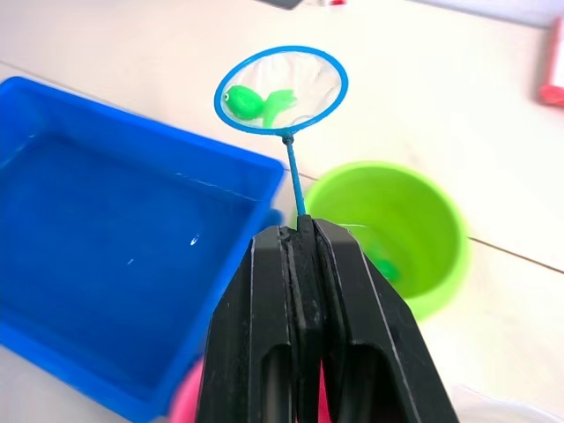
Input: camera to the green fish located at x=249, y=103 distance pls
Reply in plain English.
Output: It's about 19.1 centimeters away.
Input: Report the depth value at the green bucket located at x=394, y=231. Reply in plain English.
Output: I'd estimate 27.7 centimeters.
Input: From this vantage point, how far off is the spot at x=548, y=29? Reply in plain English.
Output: Looks like 48.5 centimeters.
